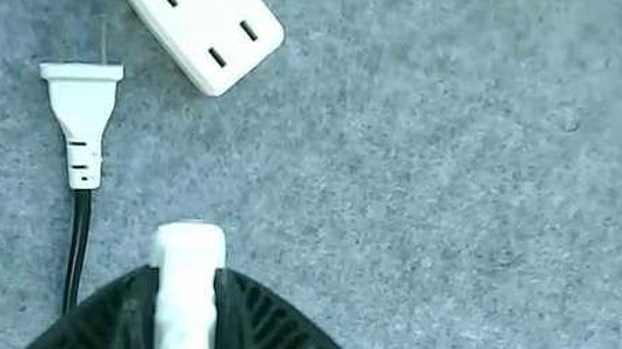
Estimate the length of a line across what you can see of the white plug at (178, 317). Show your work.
True span: about 1.1 cm
Endpoints: (155, 317), (215, 317)
Span in pixels = 215 - 155 = 60 px
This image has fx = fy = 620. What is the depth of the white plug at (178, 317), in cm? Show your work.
Distance from the camera = focal length * true span / span in pixels = 620 * 1.1 / 60 = 11.4 cm
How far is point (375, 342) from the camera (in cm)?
23.5
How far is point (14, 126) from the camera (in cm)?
19.4
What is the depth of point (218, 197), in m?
0.21
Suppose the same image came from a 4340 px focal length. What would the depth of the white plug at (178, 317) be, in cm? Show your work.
Distance from the camera = focal length * true span / span in pixels = 4340 * 1.1 / 60 = 79.6 cm
